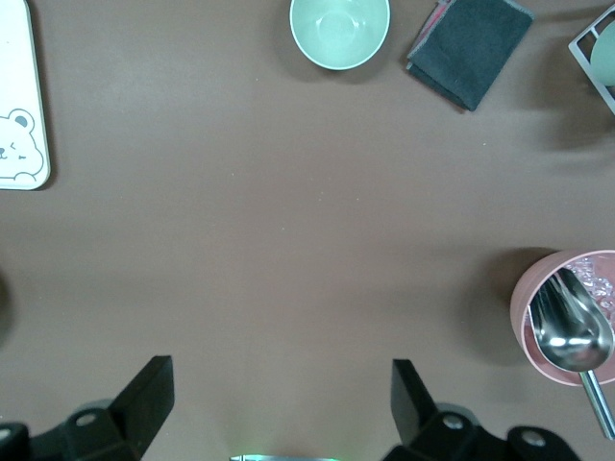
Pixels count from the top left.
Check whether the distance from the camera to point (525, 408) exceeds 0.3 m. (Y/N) Y.
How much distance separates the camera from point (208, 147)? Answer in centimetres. 52.5 cm.
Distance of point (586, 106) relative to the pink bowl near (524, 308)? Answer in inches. 11.7 in.
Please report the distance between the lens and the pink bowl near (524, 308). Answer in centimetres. 49.9 cm.
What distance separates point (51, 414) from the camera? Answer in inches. 24.5 in.
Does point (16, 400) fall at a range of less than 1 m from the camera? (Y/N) Y.
